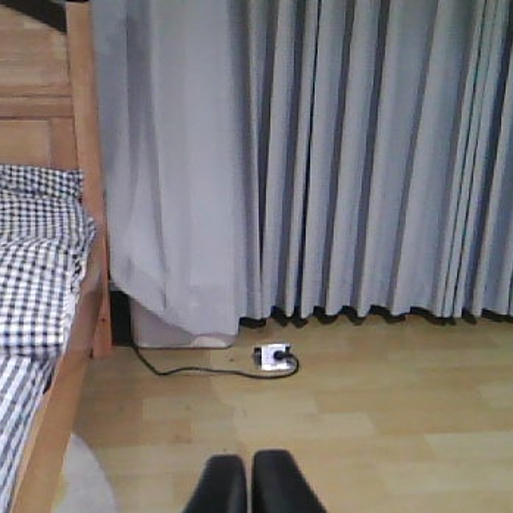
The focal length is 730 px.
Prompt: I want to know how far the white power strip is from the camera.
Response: Maybe 2295mm.

